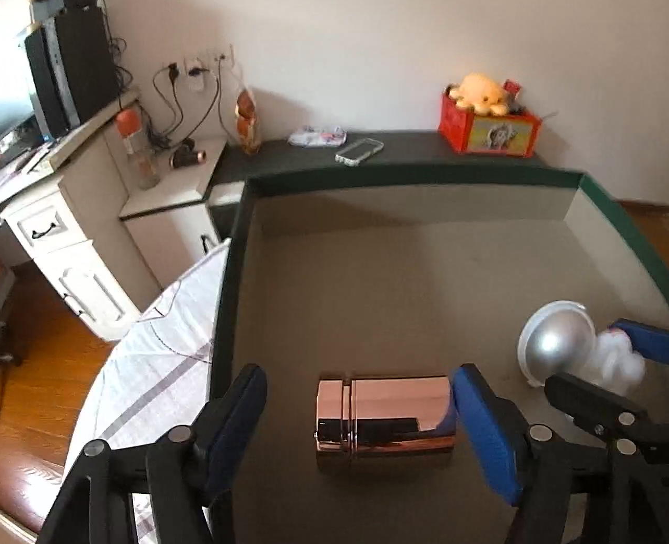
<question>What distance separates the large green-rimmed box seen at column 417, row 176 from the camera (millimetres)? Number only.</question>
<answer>210</answer>
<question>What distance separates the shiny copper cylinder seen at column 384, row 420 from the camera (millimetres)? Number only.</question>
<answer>103</answer>
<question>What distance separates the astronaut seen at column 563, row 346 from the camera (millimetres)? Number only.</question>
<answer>118</answer>
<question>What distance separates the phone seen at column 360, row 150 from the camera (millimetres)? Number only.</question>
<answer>969</answer>
